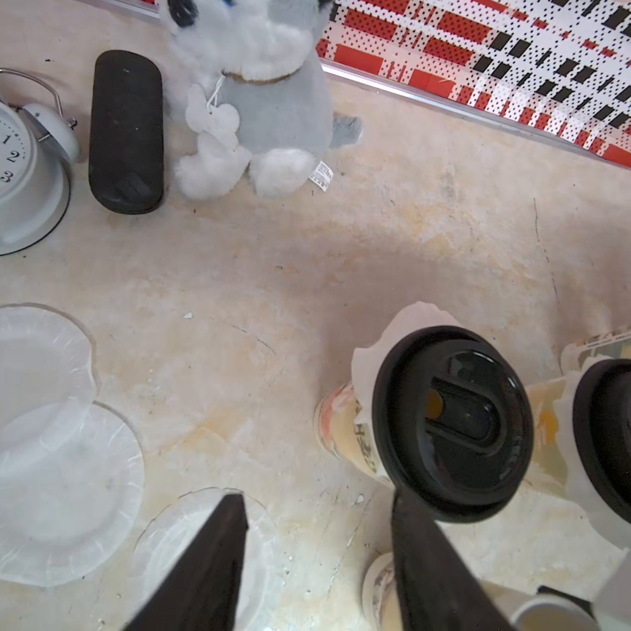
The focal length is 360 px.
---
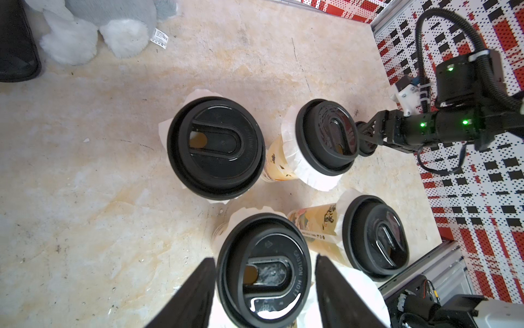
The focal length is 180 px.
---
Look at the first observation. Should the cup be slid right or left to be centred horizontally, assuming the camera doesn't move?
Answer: Left
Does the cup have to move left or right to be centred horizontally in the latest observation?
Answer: Left
